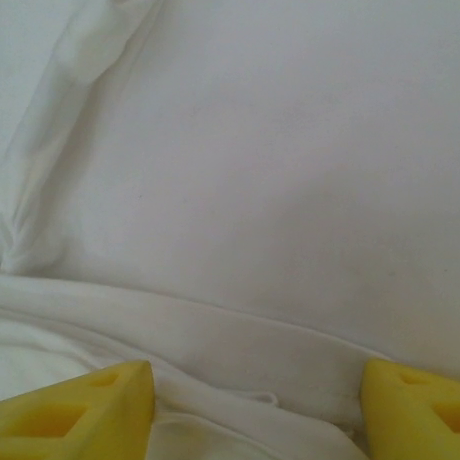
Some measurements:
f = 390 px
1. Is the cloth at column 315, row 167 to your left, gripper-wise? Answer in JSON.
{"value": false}
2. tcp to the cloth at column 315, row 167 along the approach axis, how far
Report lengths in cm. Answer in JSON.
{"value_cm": 3.6}
